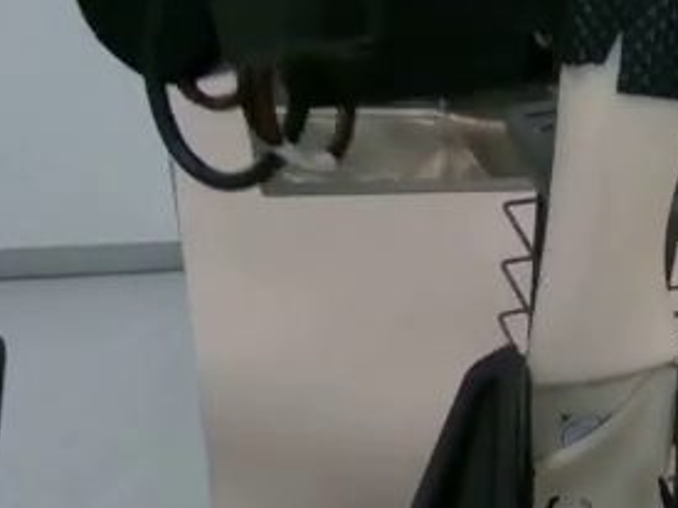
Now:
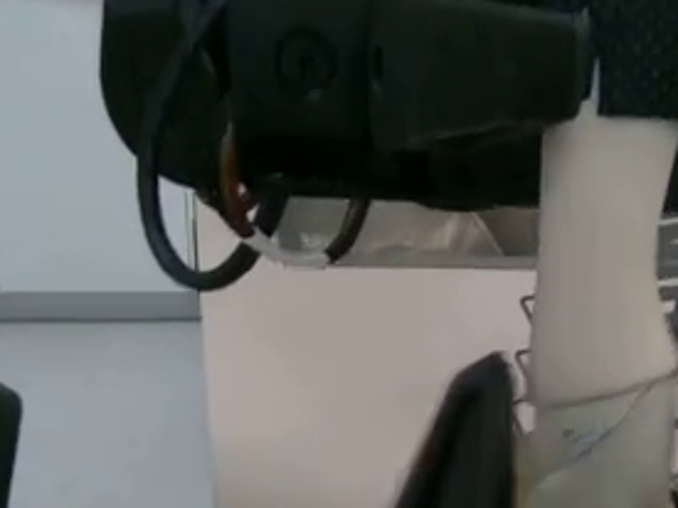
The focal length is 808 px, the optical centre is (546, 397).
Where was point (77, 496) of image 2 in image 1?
[74, 452]
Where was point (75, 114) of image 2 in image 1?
[40, 61]
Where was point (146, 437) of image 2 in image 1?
[139, 391]
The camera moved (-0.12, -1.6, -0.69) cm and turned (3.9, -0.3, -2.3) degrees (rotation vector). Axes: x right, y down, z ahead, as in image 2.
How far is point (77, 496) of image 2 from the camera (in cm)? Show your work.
Match in image 1: (74, 452)
Lens distortion: small
With the camera's turn undone = (74, 452) rotated by (-3.9, 0.3, 2.3) degrees = (74, 488)
Disparity in y = 488 - 496 = -8 px, too small to triangulate
Depth ≈ 135.4 cm
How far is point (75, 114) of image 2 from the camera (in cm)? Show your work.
Match in image 1: (40, 61)
Lens distortion: small
With the camera's turn undone = (40, 61) rotated by (-3.9, 0.3, 2.3) degrees = (71, 106)
Disparity in y = 106 - 114 = -8 px, too small to triangulate
Depth ≈ 145.4 cm
